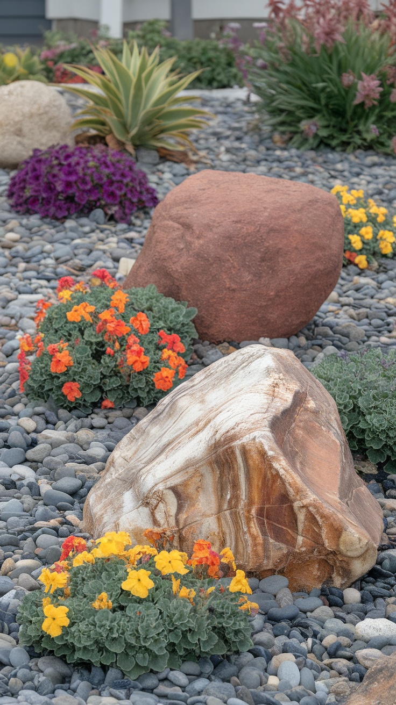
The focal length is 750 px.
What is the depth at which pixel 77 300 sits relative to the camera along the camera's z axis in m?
4.18

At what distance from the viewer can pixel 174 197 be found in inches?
184

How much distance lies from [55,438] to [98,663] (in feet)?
5.17

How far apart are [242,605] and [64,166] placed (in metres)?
5.00

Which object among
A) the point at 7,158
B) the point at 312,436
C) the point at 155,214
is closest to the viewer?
the point at 312,436

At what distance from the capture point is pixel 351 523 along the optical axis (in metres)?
2.50

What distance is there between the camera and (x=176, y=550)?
238 cm

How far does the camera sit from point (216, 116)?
27.8 ft

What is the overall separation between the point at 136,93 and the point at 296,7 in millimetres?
2423

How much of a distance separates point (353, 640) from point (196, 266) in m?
2.51

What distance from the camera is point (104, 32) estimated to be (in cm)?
1252

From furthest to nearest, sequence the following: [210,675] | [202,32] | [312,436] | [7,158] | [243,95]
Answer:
[202,32]
[243,95]
[7,158]
[312,436]
[210,675]

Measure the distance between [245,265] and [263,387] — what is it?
175 centimetres

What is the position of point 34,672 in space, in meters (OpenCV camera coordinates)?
(-0.47, 0.92, 2.15)

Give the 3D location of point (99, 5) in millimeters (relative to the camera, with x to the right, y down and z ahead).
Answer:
(-1871, -6581, 14188)

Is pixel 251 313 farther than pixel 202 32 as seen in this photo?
No

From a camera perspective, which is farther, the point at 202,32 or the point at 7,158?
the point at 202,32

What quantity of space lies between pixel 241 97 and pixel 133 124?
3085mm

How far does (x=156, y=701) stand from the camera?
2035mm

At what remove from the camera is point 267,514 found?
249 centimetres

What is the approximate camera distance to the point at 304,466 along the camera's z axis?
2625 millimetres

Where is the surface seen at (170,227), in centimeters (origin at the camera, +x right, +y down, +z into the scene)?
(-17, -76, 453)
